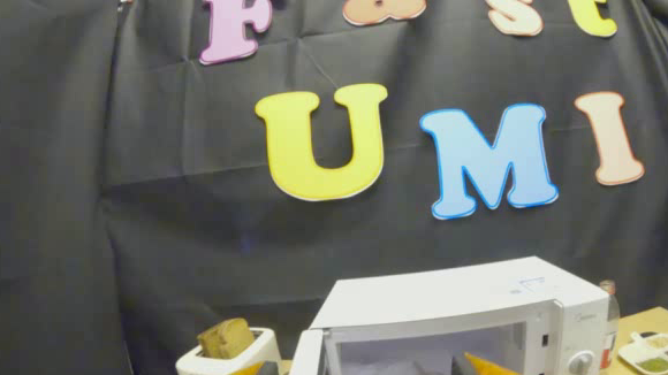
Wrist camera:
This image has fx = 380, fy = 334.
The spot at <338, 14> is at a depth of 40.6 inches.
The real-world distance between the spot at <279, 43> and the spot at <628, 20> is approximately 50.3 inches.
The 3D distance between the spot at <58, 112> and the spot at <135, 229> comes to 17.4 inches.
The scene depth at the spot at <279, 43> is 40.5 inches.
